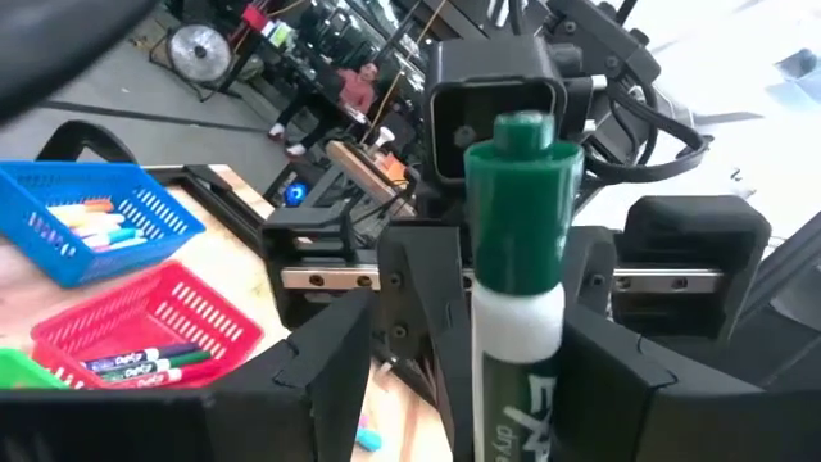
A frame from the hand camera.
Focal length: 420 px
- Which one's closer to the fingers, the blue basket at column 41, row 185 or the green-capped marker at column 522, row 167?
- Comparing distances from the fingertips to the blue basket and to the green-capped marker at column 522, row 167, the shorter one belongs to the green-capped marker.
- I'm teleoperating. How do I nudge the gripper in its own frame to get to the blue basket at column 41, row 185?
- Using the gripper's own axes, the move from the fingertips to the blue basket at column 41, row 185 is 353 mm left, 31 mm down and 274 mm forward.
